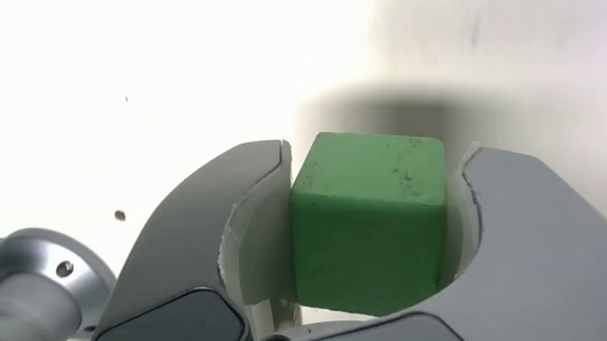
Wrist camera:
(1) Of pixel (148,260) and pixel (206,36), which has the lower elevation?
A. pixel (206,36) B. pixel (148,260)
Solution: A
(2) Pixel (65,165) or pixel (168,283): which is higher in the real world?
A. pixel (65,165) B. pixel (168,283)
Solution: B
